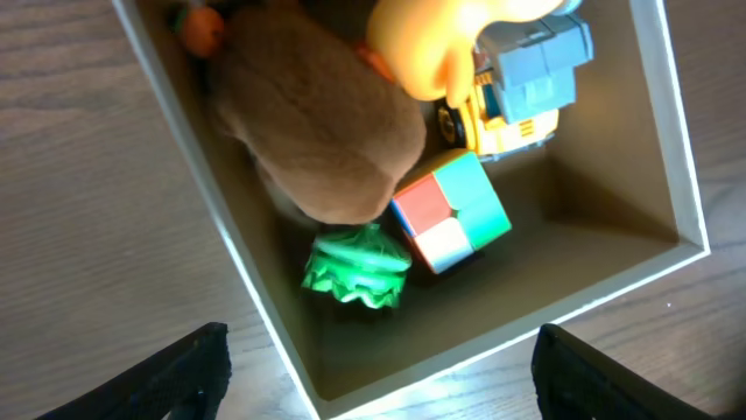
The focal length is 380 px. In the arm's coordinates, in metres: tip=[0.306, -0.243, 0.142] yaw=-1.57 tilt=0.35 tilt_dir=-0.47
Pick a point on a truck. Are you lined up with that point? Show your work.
Truck: at (520, 86)
Going straight down, the gripper lands at: (341, 249)
Offset right in the picture ≈ 0.079 m
Offset up in the picture ≈ 0.078 m
Picture right, in the arm's axes = (cos(yaw), sin(yaw)) = (cos(-1.57), sin(-1.57)) = (0.001, -1.000)
Picture up, in the arm's axes = (-sin(yaw), cos(yaw)) = (1.000, 0.001)
Move = offset right * picture right + offset up * picture up = 0.079 * (0.001, -1.000) + 0.078 * (1.000, 0.001) = (0.078, -0.079) m
New position = tip + move = (0.306, -0.243) + (0.078, -0.079) = (0.384, -0.322) m
Length of the move = sqrt(0.078^2 + (-0.079)^2) = 0.111 m
Lined up (within 0.02 m)? 0.111 >= 0.02, so no
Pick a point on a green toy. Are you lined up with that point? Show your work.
Green toy: at (353, 268)
Going straight down, the gripper lands at: (341, 249)
Offset right in the picture ≈ 0.007 m
Offset up in the picture ≈ -0.010 m
Picture right, in the arm's axes = (cos(yaw), sin(yaw)) = (cos(-1.57), sin(-1.57)) = (0.001, -1.000)
Picture up, in the arm's axes = (-sin(yaw), cos(yaw)) = (1.000, 0.001)
Move = offset right * picture right + offset up * picture up = 0.007 * (0.001, -1.000) + (-0.010) * (1.000, 0.001) = (-0.010, -0.007) m
New position = tip + move = (0.306, -0.243) + (-0.010, -0.007) = (0.296, -0.250) m
Length of the move = sqrt((-0.010)^2 + (-0.007)^2) = 0.012 m
Lined up (within 0.02 m)? 0.012 < 0.02, so yes
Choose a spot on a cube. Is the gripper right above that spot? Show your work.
Cube: at (450, 210)
Going straight down, the gripper lands at: (341, 249)
Offset right in the picture ≈ 0.056 m
Offset up in the picture ≈ 0.020 m
Picture right, in the arm's axes = (cos(yaw), sin(yaw)) = (cos(-1.57), sin(-1.57)) = (0.001, -1.000)
Picture up, in the arm's axes = (-sin(yaw), cos(yaw)) = (1.000, 0.001)
Move = offset right * picture right + offset up * picture up = 0.056 * (0.001, -1.000) + 0.020 * (1.000, 0.001) = (0.020, -0.056) m
New position = tip + move = (0.306, -0.243) + (0.020, -0.056) = (0.326, -0.299) m
Length of the move = sqrt(0.020^2 + (-0.056)^2) = 0.059 m
Lined up (within 0.02 m)? 0.059 >= 0.02, so no
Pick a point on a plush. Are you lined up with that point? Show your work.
Plush: at (321, 128)
Going straight down, the gripper lands at: (341, 249)
Offset right in the picture ≈ -0.010 m
Offset up in the picture ≈ 0.057 m
Picture right, in the arm's axes = (cos(yaw), sin(yaw)) = (cos(-1.57), sin(-1.57)) = (0.001, -1.000)
Picture up, in the arm's axes = (-sin(yaw), cos(yaw)) = (1.000, 0.001)
Move = offset right * picture right + offset up * picture up = -0.010 * (0.001, -1.000) + 0.057 * (1.000, 0.001) = (0.057, 0.010) m
New position = tip + move = (0.306, -0.243) + (0.057, 0.010) = (0.363, -0.233) m
Length of the move = sqrt(0.057^2 + 0.010^2) = 0.058 m
Lined up (within 0.02 m)? 0.058 >= 0.02, so no
